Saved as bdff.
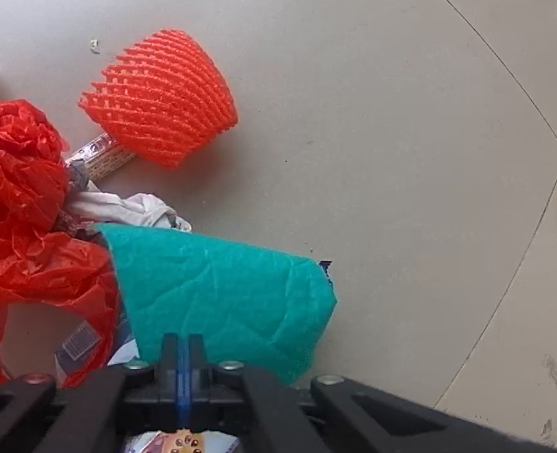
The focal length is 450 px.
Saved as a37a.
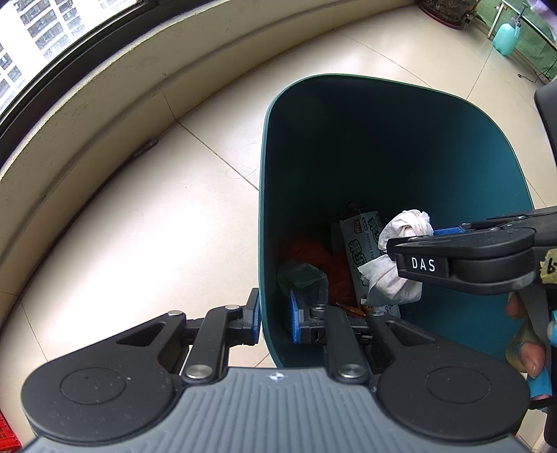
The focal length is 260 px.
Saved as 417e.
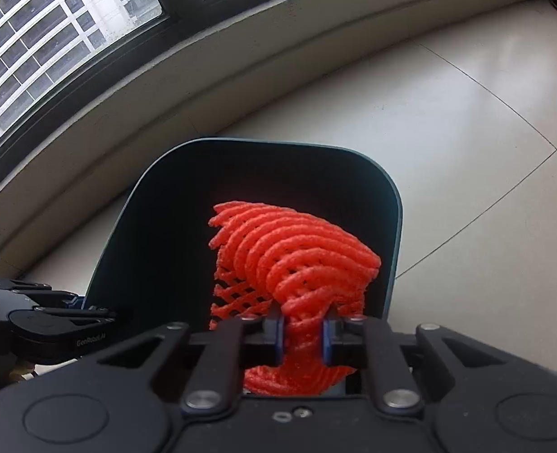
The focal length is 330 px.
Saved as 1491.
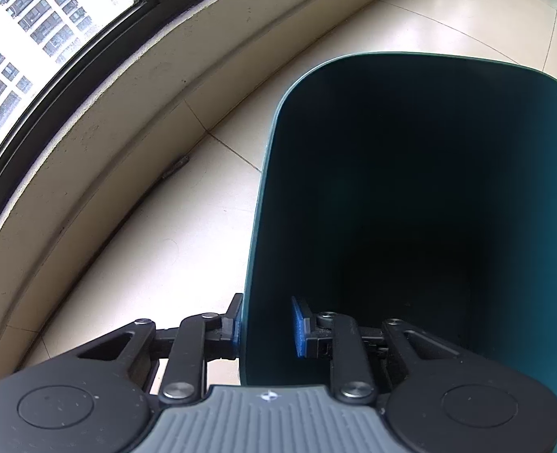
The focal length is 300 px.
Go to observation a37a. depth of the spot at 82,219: 17.8 inches
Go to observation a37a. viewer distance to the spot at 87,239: 17.3 inches
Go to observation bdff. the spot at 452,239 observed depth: 15.8 inches
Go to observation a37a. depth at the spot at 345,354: 2.8 inches
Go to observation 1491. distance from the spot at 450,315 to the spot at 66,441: 13.1 inches
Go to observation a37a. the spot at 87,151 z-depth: 15.8 inches
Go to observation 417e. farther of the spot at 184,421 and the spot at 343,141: The spot at 343,141
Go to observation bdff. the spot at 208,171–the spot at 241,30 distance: 5.6 inches
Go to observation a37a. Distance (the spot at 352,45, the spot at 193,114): 22.2 inches
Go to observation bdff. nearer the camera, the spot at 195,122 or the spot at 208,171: The spot at 195,122
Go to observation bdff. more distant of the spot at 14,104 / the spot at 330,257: The spot at 330,257
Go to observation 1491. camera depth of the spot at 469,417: 1.8 inches
